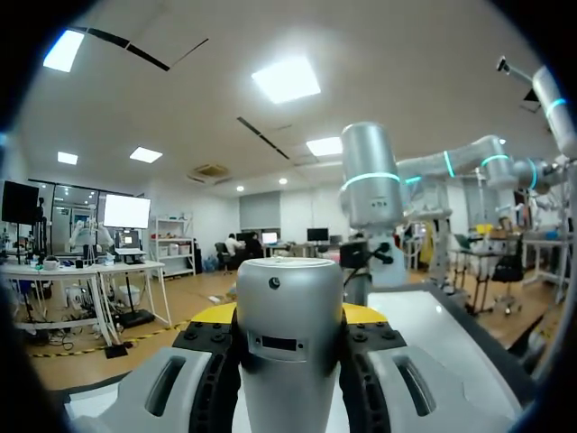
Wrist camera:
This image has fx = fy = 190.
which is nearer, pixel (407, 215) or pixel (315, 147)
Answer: pixel (407, 215)
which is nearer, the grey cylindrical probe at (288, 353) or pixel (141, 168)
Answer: grey cylindrical probe at (288, 353)
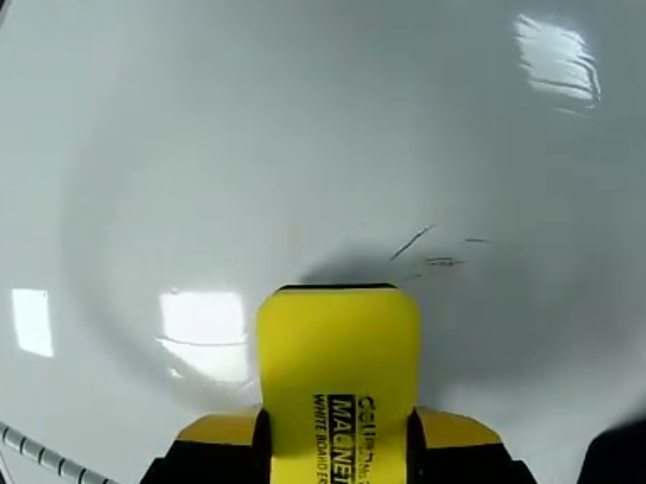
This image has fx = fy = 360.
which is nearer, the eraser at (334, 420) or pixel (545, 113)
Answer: eraser at (334, 420)
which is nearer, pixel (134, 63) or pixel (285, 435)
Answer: pixel (285, 435)
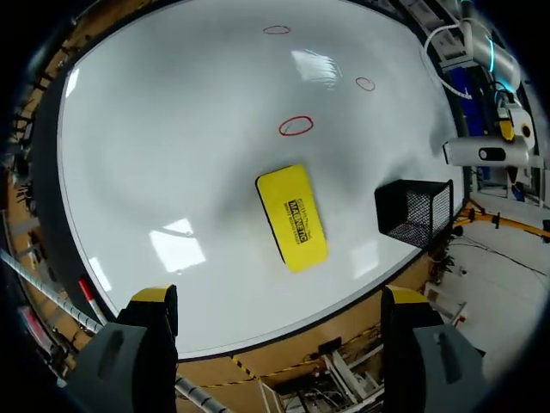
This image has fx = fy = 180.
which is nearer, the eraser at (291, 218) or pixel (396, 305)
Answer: pixel (396, 305)
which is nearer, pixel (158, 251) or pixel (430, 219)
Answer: pixel (430, 219)
